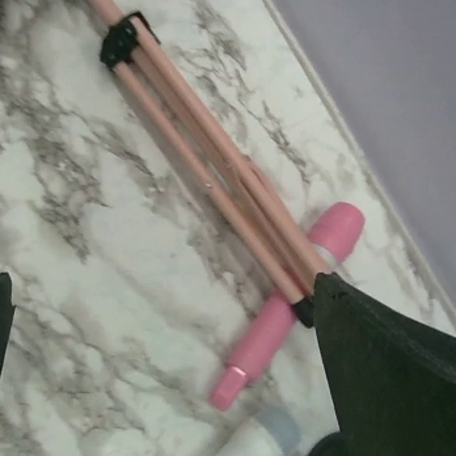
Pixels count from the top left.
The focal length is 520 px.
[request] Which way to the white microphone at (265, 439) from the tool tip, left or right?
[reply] Right
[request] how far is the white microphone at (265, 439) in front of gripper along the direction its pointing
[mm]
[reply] 54 millimetres
